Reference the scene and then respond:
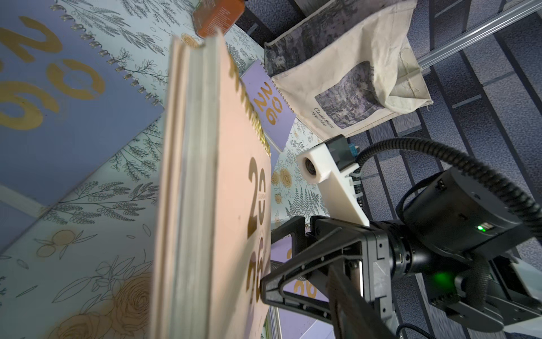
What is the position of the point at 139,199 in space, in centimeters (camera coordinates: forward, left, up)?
(19.3, 13.6, -3.0)

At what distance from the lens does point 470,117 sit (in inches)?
24.83

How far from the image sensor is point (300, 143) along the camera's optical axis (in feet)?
1.661

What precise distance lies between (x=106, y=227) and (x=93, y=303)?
0.054 metres

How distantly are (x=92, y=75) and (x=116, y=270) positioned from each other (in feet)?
0.570

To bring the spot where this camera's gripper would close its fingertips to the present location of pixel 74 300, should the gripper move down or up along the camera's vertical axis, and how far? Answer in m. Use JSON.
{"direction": "down", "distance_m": 0.041}

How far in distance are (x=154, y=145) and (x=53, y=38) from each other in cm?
11.5

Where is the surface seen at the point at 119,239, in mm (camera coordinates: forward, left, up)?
(171, 139, -60)

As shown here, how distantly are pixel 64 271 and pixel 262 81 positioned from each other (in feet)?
1.254

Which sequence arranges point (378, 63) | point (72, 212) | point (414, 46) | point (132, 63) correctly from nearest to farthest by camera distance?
point (72, 212)
point (132, 63)
point (378, 63)
point (414, 46)

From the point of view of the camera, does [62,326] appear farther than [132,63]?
No

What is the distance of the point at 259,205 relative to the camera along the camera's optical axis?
0.394 ft

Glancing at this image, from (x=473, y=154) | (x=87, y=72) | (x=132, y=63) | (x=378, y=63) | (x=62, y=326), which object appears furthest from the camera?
(x=473, y=154)

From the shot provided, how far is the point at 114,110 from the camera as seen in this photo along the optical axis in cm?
19.1

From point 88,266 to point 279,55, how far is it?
1.663 feet

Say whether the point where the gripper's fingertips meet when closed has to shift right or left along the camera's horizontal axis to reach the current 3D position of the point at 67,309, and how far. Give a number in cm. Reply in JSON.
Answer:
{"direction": "left", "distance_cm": 15.0}

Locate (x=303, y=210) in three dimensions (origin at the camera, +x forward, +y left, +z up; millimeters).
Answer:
(423, -66, -87)

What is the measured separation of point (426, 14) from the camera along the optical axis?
0.559 metres

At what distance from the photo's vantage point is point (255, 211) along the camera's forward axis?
0.351ft

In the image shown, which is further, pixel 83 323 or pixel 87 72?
pixel 87 72

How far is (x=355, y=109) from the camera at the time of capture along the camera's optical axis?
0.498 m

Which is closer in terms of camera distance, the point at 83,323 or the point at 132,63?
the point at 83,323

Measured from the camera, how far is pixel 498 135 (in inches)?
23.04

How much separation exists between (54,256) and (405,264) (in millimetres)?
290

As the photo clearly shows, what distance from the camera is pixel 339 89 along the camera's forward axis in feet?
1.480

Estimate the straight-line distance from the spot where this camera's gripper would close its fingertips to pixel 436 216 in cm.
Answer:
15.7

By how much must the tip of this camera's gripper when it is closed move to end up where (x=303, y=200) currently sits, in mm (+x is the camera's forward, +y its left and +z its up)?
(342, -69, -19)
